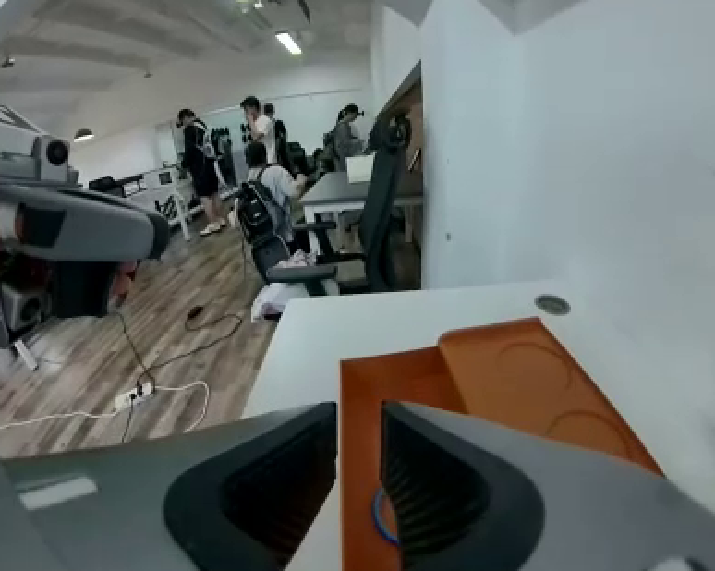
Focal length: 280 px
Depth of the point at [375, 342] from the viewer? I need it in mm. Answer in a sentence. The range from the camera to the point at [375, 342] is 444 mm.
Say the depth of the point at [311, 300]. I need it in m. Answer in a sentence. The distance between the lens and the point at [311, 300] is 0.567 m.
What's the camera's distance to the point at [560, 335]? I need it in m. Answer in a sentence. The distance between the lens and the point at [560, 335] is 0.396 m.
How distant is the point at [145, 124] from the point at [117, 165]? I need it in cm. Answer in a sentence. The segment joining the point at [117, 165] and the point at [145, 124] has a length of 87.4 cm.
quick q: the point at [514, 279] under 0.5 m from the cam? no
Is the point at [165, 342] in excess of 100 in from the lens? no
